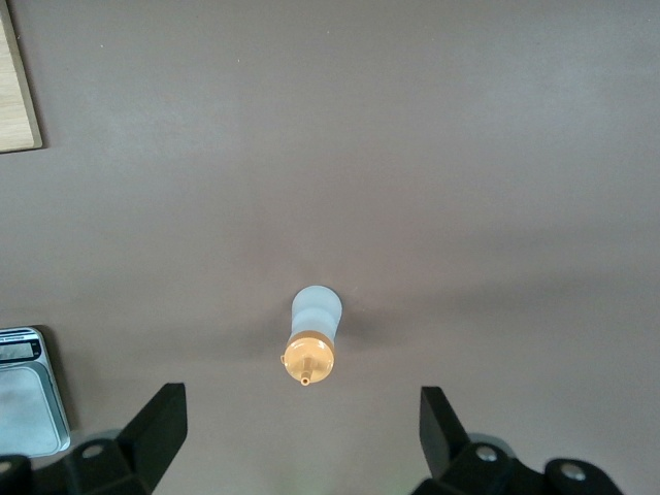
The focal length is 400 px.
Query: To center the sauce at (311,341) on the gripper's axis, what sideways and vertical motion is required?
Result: left by 0.3 in / down by 2.6 in
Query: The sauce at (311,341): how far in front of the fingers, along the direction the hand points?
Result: approximately 9.7 in
